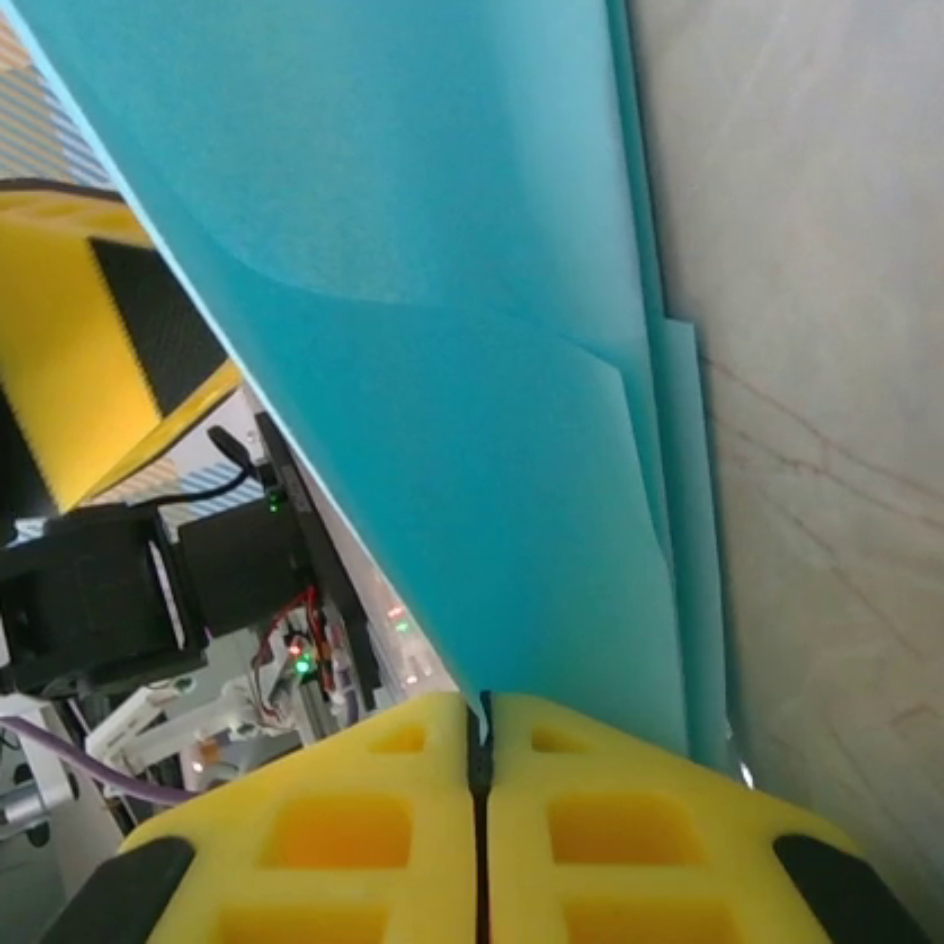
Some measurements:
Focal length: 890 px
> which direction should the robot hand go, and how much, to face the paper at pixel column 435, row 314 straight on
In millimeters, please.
left by 4; up by 47
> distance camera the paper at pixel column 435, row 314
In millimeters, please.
72
